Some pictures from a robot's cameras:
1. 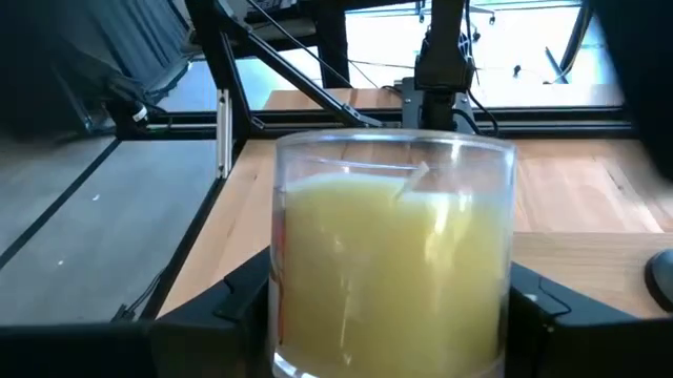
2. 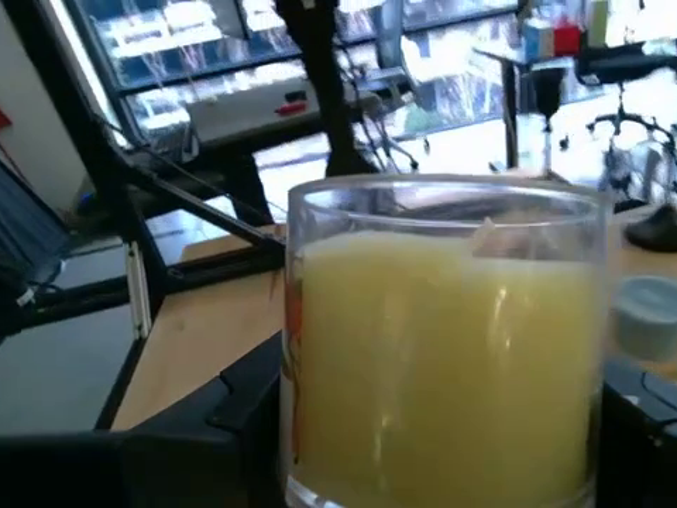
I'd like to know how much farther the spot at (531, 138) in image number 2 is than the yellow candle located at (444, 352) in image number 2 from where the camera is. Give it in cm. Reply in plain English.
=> The distance from the camera to the spot at (531, 138) in image number 2 minus the distance to the yellow candle located at (444, 352) in image number 2 comes out to 321 centimeters.
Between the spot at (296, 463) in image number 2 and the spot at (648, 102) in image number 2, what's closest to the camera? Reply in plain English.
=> Out of the spot at (296, 463) in image number 2 and the spot at (648, 102) in image number 2, closest to the camera is the spot at (296, 463) in image number 2.
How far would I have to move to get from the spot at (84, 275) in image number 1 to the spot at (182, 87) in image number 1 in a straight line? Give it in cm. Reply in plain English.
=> A string stretched from the spot at (84, 275) in image number 1 to the spot at (182, 87) in image number 1 would measure 175 centimeters.
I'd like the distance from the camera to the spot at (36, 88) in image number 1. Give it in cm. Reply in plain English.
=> The depth of the spot at (36, 88) in image number 1 is 217 centimeters.
